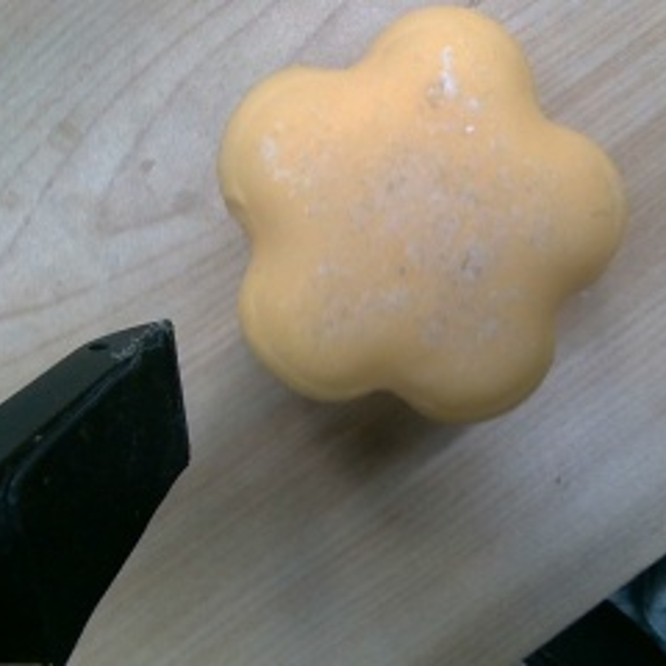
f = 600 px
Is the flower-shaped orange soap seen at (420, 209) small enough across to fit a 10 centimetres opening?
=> Yes.
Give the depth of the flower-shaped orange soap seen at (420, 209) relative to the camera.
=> It's roughly 8.5 centimetres from the lens.
